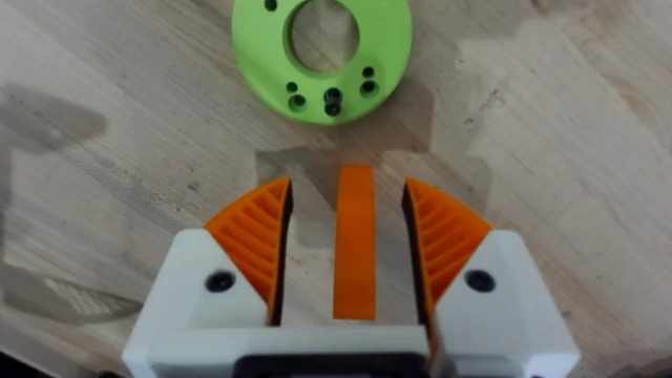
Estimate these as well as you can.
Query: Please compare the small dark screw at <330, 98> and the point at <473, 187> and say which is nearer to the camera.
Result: The small dark screw at <330, 98> is closer to the camera.
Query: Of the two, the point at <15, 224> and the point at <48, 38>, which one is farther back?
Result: the point at <15, 224>
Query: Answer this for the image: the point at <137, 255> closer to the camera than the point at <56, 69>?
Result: No
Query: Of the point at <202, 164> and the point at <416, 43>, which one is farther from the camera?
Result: It would be the point at <202, 164>.
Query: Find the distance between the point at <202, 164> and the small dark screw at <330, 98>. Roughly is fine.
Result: approx 98 mm
